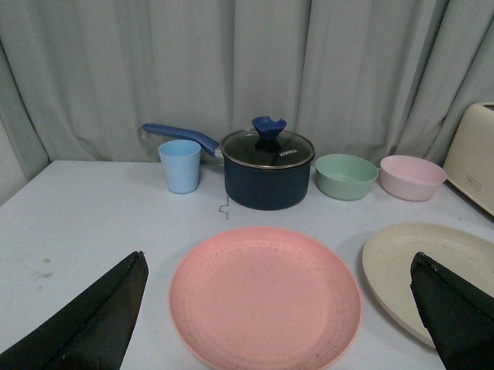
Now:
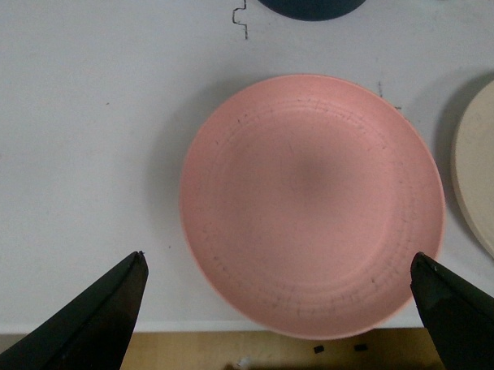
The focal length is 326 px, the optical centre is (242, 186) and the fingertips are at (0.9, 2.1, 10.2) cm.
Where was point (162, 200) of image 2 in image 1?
[156, 302]
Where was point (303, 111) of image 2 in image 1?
[260, 250]
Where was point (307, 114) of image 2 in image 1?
[263, 251]
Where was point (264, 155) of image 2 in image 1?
[233, 274]
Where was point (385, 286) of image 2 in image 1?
[326, 357]
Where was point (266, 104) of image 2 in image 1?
[235, 245]
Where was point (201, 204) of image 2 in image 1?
[184, 300]
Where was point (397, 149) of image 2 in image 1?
[328, 270]
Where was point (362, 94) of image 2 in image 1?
[301, 238]
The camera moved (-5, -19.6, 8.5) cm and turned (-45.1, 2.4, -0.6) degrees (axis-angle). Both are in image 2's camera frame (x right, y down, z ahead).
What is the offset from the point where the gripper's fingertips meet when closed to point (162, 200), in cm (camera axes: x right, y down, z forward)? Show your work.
Match in image 1: (156, 302)
Lens distortion: small
With the camera's turn undone = (156, 302) rotated by (45.1, -2.4, 0.6) degrees = (136, 29)
Disparity in y = 29 - 200 = -171 px
Pixels from centre = 29 - 186 = -157 px
Depth = (focal length × move down - pixels from centre × move ahead) / disparity = (326 × (-19.6) - (-157) × 8.5) / (-171) = (-6389.6 - (-1334.5)) / (-171) = -5055.1 / (-171) = 29.6 cm
Right of the camera = (x - centre x) × depth / focal length = (162 - 242) × 29.6 / 326 = -7.3 cm
Down from the camera = (y - centre y) × depth / focal length = (200 - 186) × 29.6 / 326 = 1.3 cm
Offset = (right, down, depth) - fingertips = (-7.3, 1.3, 29.6) - (0.9, 2.1, 10.2) = (-8.2, -0.8, 19.4) cm
If I closed now, would that point be between the fingertips? no
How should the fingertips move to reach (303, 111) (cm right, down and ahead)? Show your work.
Match in image 1: (260, 250)
Lens distortion: small
With the camera's turn undone = (260, 250) rotated by (45.1, -2.4, 0.6) degrees = (248, -34)
Disparity in y = -34 - 111 = -145 px
Pixels from centre = -34 - 186 = -220 px
Depth = (focal length × move down - pixels from centre × move ahead) / disparity = (326 × (-19.6) - (-220) × 8.5) / (-145) = (-6389.6 - (-1870)) / (-145) = -4519.6 / (-145) = 31.2 cm
Right of the camera = (x - centre x) × depth / focal length = (303 - 242) × 31.2 / 326 = 5.8 cm
Down from the camera = (y - centre y) × depth / focal length = (111 - 186) × 31.2 / 326 = -7.2 cm
Offset = (right, down, depth) - fingertips = (5.8, -7.2, 31.2) - (0.9, 2.1, 10.2) = (4.9, -9.3, 21.0) cm
If I closed now, would that point be between the fingertips? no
